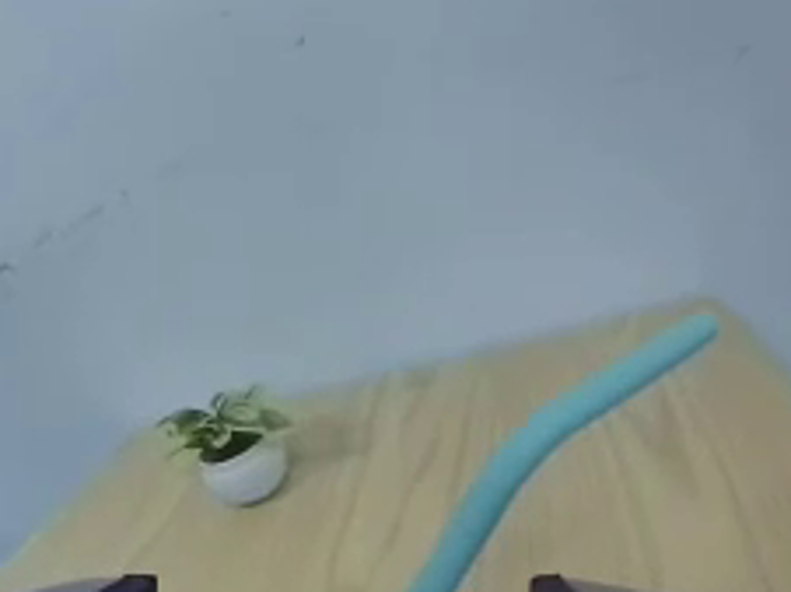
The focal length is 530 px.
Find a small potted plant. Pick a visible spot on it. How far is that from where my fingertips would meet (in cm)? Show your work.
Where the fingertips would meet: at (326, 561), depth ≈ 10.7 cm
Small potted plant: at (232, 436), depth ≈ 35.1 cm
Ahead = object depth - fingertip depth = 35.1 - 10.7 = 24.4 cm
Right of the fingertips ≈ -8.0 cm
Down from the fingertips ≈ 3.1 cm
Distance = √(ahead² + right² + down²) = √(24.4² + (-8.0)² + 3.1²) = 25.9 cm
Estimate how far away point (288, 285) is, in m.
0.479
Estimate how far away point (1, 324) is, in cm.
59.7
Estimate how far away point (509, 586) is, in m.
0.230
